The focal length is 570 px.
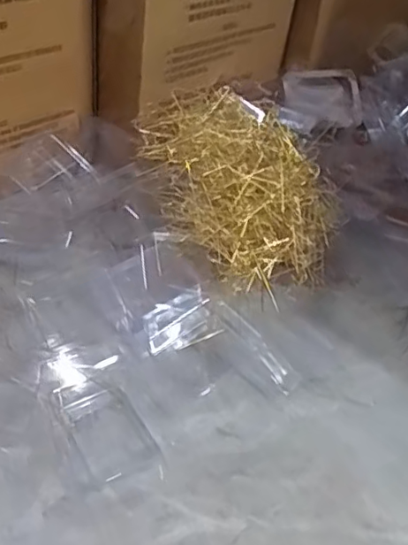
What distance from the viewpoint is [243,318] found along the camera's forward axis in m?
0.509

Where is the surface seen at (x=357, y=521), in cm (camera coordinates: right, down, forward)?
(9.7, 15.6, 39.8)

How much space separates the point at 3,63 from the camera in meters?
0.534

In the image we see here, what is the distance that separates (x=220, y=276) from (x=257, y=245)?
0.146 ft

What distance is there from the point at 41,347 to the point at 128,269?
0.344 ft

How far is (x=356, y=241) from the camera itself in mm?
617

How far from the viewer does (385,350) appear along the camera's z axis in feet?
1.703

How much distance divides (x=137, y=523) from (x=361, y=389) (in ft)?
0.675

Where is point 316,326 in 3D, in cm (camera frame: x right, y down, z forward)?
(9.8, 4.5, 52.3)

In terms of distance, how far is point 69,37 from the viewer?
1.863 ft

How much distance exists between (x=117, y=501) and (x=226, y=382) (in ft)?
0.395

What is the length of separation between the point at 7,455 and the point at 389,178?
50.9 cm

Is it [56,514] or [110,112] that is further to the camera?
[110,112]

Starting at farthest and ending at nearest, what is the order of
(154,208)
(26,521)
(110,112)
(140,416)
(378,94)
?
(378,94), (110,112), (154,208), (140,416), (26,521)

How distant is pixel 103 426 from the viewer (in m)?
0.428

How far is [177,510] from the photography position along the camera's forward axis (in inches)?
15.33

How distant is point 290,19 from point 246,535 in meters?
0.615

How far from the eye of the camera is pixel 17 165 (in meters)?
0.586

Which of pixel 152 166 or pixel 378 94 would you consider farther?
pixel 378 94

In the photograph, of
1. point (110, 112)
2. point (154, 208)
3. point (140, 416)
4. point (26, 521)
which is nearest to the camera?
point (26, 521)

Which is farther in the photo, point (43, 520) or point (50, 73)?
point (50, 73)

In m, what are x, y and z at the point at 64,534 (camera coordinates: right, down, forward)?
(-0.085, 0.157, 0.369)

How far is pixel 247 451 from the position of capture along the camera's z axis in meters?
0.427
